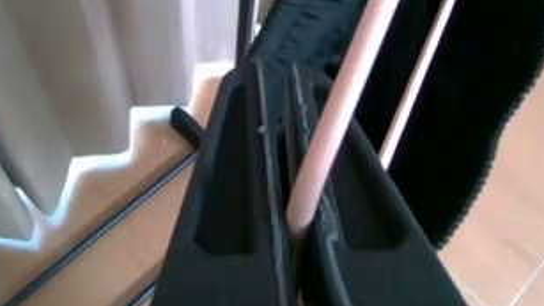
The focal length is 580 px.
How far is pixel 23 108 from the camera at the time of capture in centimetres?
93.2

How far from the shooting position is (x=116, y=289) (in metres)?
1.149

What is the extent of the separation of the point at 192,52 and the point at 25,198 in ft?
1.495

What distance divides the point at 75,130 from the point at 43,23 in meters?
0.327

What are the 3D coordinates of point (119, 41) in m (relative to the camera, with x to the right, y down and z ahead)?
(-0.296, -0.216, 1.084)

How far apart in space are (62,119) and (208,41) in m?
0.393

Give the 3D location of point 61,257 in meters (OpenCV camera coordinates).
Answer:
(-0.431, 0.212, 1.166)

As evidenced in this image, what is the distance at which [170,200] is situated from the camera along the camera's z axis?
124.9 cm

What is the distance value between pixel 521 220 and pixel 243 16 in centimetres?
84.8

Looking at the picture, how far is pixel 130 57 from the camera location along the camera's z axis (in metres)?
1.135

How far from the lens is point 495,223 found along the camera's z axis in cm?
130.7

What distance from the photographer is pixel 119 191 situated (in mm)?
1252

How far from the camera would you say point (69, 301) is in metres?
1.129

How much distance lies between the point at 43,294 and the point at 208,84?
60.2cm

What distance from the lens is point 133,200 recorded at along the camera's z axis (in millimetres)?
1236

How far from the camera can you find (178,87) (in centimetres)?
125.1

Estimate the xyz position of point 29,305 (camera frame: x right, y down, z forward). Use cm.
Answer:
(-47.5, 29.7, 111.8)
